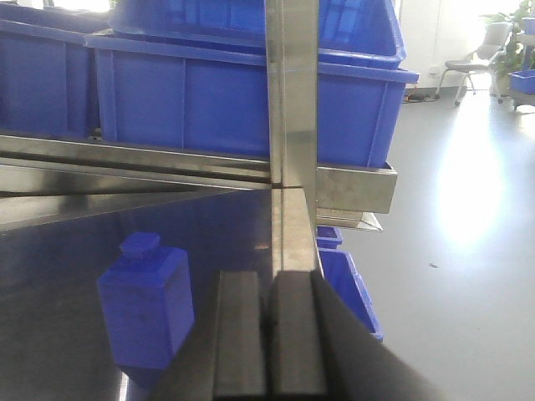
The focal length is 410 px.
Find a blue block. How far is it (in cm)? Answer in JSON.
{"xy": [144, 290], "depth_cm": 26.4}
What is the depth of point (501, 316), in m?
1.477
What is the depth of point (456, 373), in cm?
128.4
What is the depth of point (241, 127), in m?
0.628
